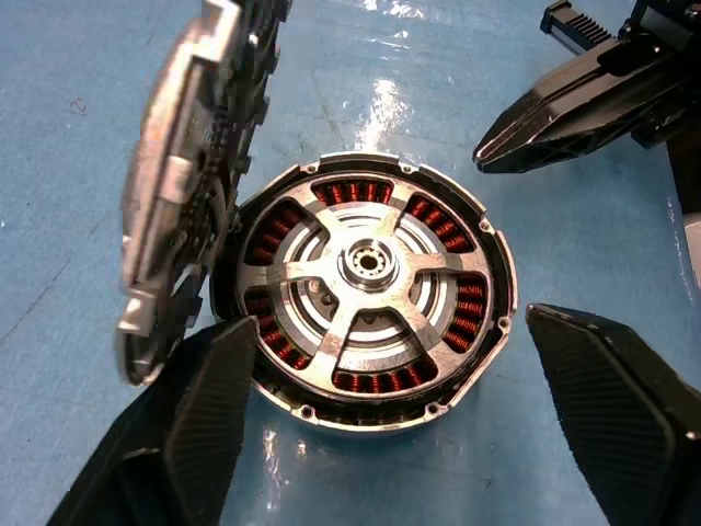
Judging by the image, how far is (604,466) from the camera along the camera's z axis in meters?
0.074

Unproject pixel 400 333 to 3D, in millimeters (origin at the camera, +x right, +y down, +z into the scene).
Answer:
(15, 20, 130)

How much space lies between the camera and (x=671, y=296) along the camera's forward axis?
18.4 centimetres

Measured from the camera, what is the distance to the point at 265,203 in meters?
0.144

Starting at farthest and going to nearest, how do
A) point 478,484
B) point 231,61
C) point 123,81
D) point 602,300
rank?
point 123,81, point 602,300, point 478,484, point 231,61

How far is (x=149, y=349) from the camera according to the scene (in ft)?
0.225

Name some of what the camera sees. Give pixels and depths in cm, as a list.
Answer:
- motor housing (486, 361): 12.1 cm
- spoked rotor (370, 288): 13.0 cm
- lid (181, 185): 6.7 cm

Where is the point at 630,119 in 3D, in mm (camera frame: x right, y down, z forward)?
(96, -50, 147)

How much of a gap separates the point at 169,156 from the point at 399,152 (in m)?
0.154

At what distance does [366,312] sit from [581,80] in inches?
4.30

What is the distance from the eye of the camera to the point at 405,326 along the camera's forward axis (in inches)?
5.04

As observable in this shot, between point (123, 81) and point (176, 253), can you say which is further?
point (123, 81)

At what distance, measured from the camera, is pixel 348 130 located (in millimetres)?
210

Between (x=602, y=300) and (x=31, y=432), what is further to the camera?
(x=602, y=300)

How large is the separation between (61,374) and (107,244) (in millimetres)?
53

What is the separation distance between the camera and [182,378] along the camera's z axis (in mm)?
70

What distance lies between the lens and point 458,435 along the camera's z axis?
151 mm

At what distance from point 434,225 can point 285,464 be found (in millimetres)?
95
